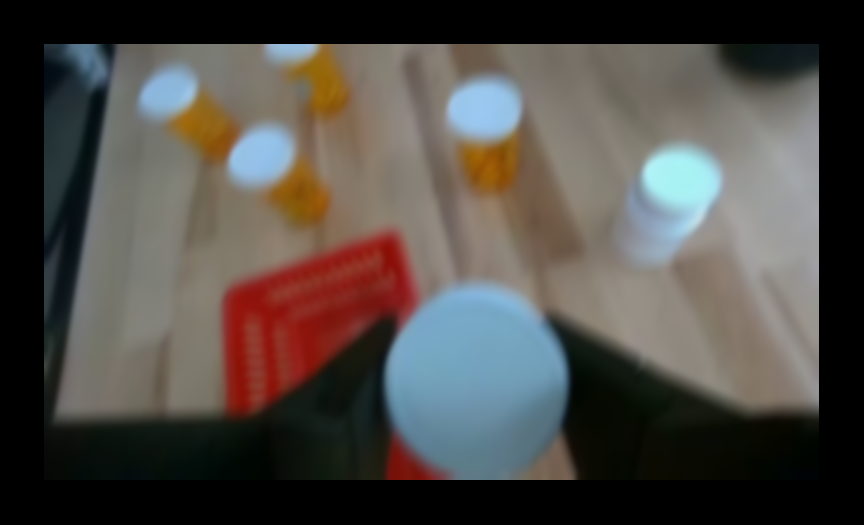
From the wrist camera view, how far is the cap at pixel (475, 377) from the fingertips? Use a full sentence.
The straight-line distance between the gripper tips and the cap at pixel (475, 377) is 32 millimetres.
